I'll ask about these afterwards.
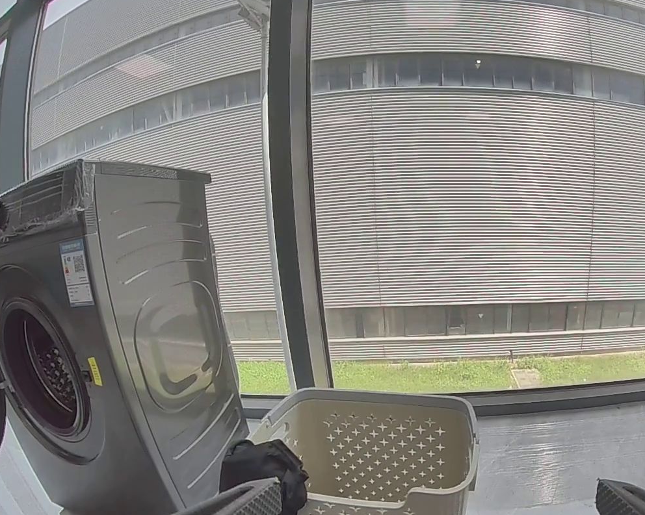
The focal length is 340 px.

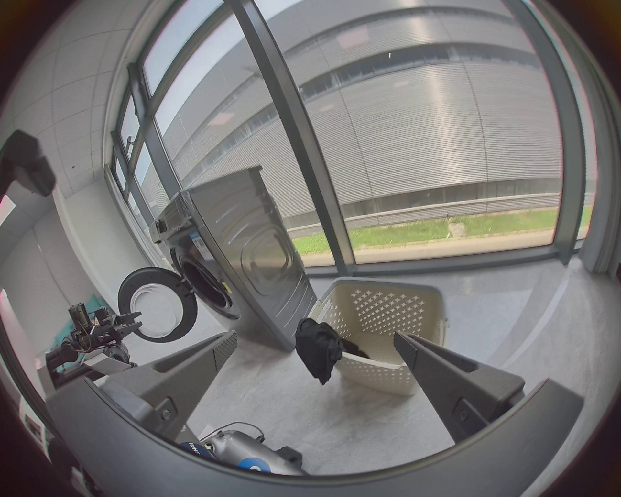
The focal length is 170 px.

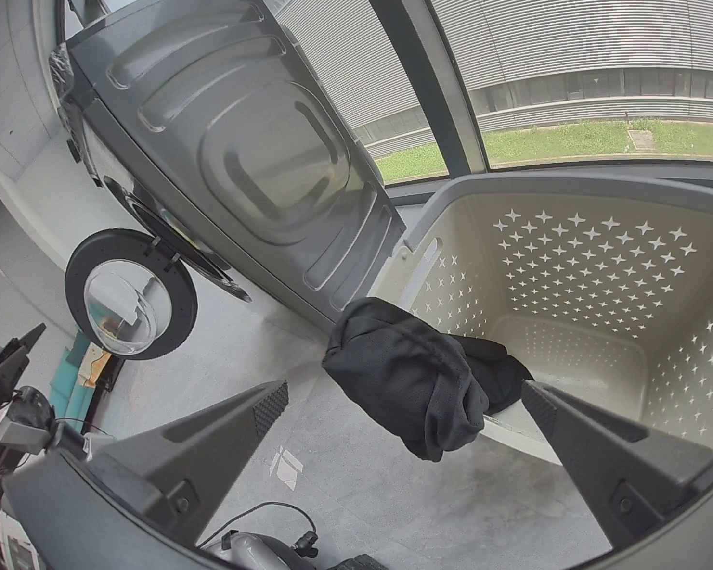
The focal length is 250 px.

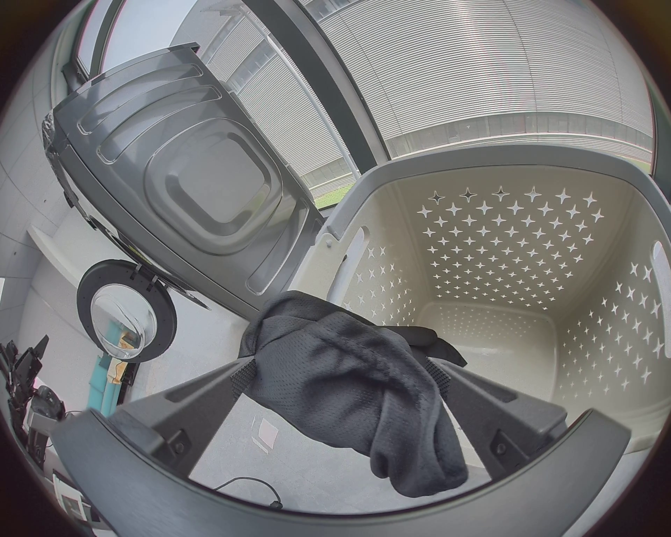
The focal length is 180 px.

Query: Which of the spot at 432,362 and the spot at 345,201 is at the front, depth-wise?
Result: spot at 432,362
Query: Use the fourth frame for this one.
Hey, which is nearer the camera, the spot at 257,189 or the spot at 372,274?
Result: spot at 372,274
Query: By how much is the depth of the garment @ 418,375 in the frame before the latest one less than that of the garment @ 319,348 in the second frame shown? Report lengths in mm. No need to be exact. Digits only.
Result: 224
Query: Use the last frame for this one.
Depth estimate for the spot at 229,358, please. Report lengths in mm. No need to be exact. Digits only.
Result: 677
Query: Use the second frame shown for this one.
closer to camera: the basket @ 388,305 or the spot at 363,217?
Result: basket @ 388,305
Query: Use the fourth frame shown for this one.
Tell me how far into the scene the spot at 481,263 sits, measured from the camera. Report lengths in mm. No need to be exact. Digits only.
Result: 253
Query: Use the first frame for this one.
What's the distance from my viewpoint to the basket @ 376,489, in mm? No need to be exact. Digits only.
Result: 657
